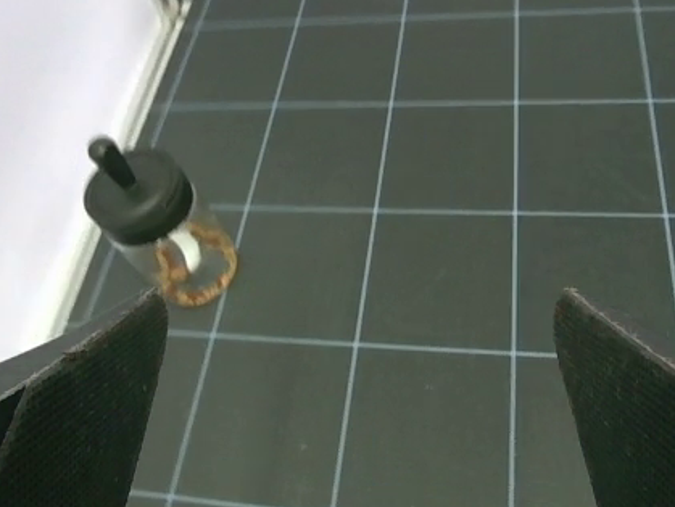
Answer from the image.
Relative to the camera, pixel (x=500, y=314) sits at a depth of 42 cm.
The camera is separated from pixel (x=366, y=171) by 50 cm.
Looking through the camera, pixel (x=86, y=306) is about 49 cm away.
